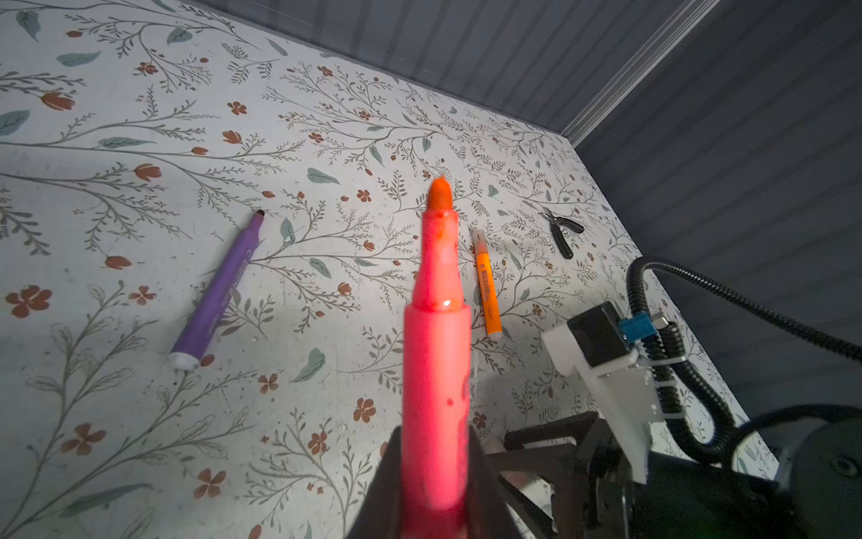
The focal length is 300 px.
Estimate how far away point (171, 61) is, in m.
0.285
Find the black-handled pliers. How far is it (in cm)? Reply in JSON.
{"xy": [558, 221], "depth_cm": 50.6}
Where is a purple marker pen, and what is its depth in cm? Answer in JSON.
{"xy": [190, 346], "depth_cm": 17.9}
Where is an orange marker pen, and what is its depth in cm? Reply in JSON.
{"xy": [480, 245], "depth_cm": 36.5}
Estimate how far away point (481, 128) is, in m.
0.546
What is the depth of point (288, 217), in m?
0.268
